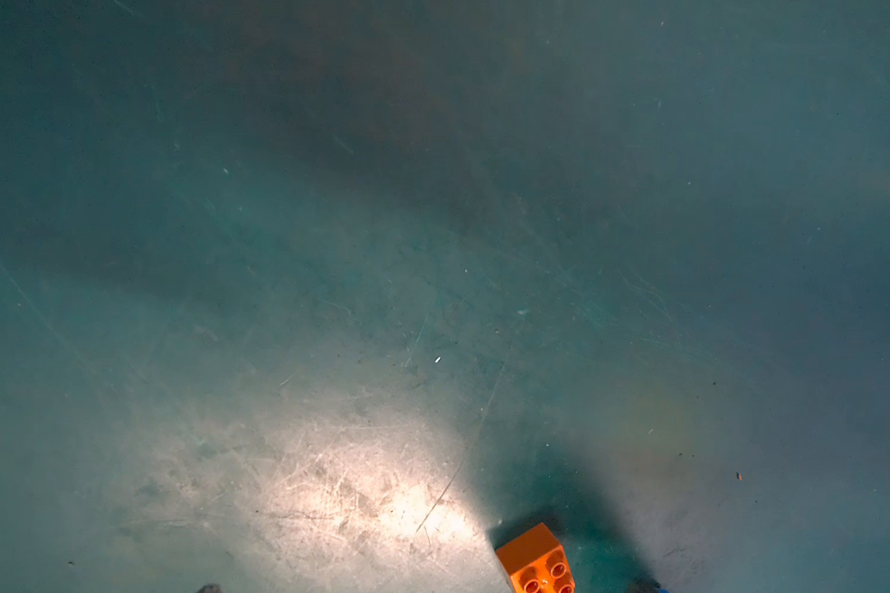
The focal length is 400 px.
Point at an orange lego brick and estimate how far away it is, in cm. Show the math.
Pixel: (535, 562)
Opposite edges: (510, 585), (565, 556)
Size in pixels = √((565 - 510)² + (585 - 556)²) = 62 px
True size ≈ 3.2 cm
Depth = focal length · true size / size in pixels = 400 · 3.2 / 62 = 20.6 cm
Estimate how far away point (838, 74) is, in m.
0.19
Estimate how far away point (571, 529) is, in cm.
23.1
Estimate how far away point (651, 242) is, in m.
0.19
